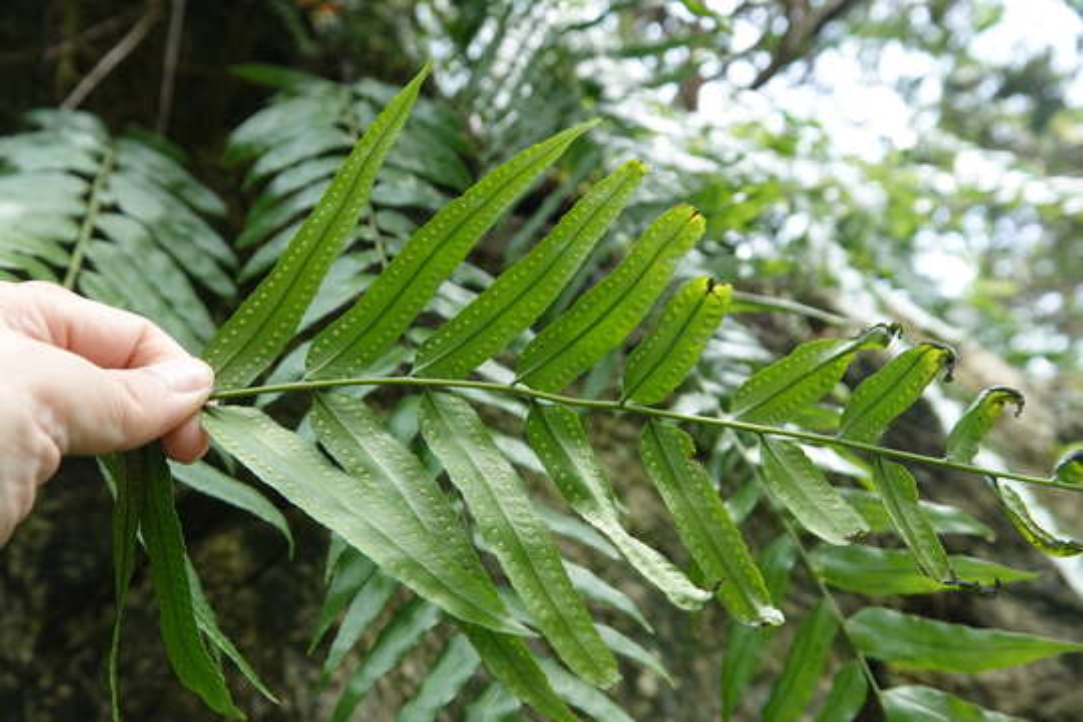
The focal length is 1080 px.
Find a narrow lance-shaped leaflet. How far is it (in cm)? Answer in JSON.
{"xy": [351, 512], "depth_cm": 23.1}
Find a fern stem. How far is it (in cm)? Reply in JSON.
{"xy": [650, 414], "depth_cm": 26.0}
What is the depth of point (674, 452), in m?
0.26
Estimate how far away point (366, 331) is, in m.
0.27
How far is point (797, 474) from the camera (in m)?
0.26
